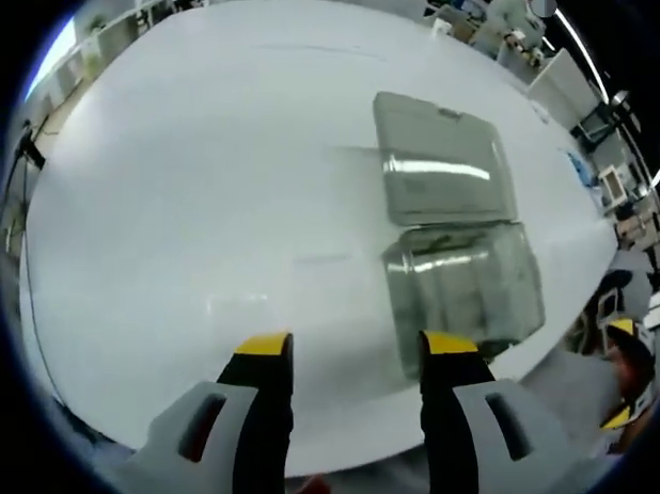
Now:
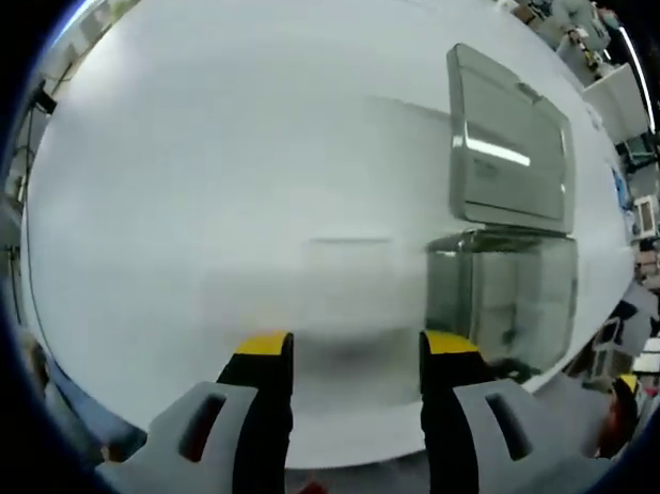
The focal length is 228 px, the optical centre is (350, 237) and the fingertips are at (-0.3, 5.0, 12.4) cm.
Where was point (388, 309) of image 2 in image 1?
[361, 311]
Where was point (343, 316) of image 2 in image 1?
[326, 320]
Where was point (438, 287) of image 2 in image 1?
[396, 286]
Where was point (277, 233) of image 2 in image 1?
[264, 263]
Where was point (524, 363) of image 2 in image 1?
[503, 338]
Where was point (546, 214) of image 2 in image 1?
[486, 209]
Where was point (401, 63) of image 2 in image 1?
[342, 112]
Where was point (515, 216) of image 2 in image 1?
[455, 216]
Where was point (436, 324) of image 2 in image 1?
[403, 316]
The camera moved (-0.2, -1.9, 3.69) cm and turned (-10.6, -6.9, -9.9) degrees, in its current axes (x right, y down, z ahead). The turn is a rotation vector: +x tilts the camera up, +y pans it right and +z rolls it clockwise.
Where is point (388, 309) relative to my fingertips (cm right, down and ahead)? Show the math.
Same point in image 1: (361, 311)
Lens distortion: small
Without the rotation = (361, 311) rotated by (10.6, 6.9, 9.9) degrees = (379, 270)
Disparity in y = 270 - 309 = -39 px
Pixels from centre = 270 - 237 = 33 px
Depth = (focal length * move down - pixels from centre * move ahead) / disparity = (228 * (-1.9) - 33 * 3.69) / (-39) = (-433.2 - 121.77) / (-39) = -554.97 / (-39) = 14.2 cm
Right of the camera ≈ 2.4 cm
Down from the camera ≈ 4.7 cm
Offset = (right, down, depth) - fingertips = (2.4, 4.7, 14.2) - (-0.3, 5.0, 12.4) = (2.7, -0.3, 1.8) cm
Between the fingers? no
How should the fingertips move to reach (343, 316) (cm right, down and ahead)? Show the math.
Same point in image 1: (326, 320)
Lens distortion: small
Without the rotation = (326, 320) rotated by (10.6, 6.9, 9.9) degrees = (344, 272)
Disparity in y = 272 - 316 = -44 px
Pixels from centre = 272 - 237 = 35 px
Depth = (focal length * move down - pixels from centre * move ahead) / disparity = (228 * (-1.9) - 35 * 3.69) / (-44) = (-433.2 - 129.15) / (-44) = -562.35 / (-44) = 12.8 cm
Right of the camera ≈ -0.4 cm
Down from the camera ≈ 4.6 cm
Offset = (right, down, depth) - fingertips = (-0.4, 4.6, 12.8) - (-0.3, 5.0, 12.4) = (-0.1, -0.4, 0.4) cm
Between the fingers? yes
